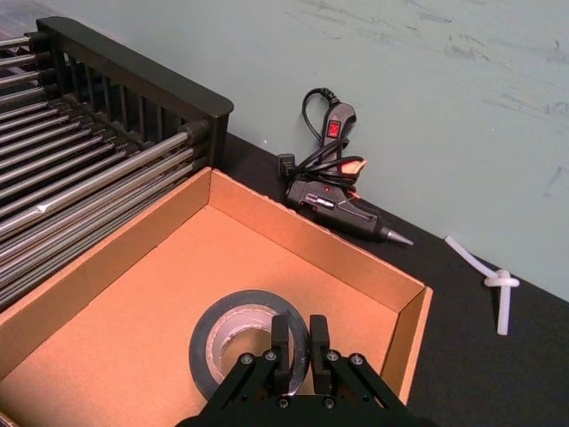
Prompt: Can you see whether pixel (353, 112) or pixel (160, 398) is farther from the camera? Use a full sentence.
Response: Seen from the camera, of pixel (353, 112) and pixel (160, 398) the further one is pixel (353, 112).

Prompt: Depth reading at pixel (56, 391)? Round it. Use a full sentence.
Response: Looking through the camera, pixel (56, 391) is about 19 centimetres away.

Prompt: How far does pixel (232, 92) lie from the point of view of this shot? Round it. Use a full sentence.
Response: Measured from the camera, pixel (232, 92) is 38 centimetres away.

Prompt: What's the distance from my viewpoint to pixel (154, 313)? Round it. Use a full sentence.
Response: The distance between the lens and pixel (154, 313) is 23 centimetres.

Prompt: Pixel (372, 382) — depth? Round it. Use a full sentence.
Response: The camera is separated from pixel (372, 382) by 14 centimetres.

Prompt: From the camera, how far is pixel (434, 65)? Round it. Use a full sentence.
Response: From where the picture was taken, pixel (434, 65) is about 27 centimetres away.

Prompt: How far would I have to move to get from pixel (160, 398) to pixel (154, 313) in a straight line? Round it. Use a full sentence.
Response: The 3D distance between pixel (160, 398) and pixel (154, 313) comes to 6 centimetres.

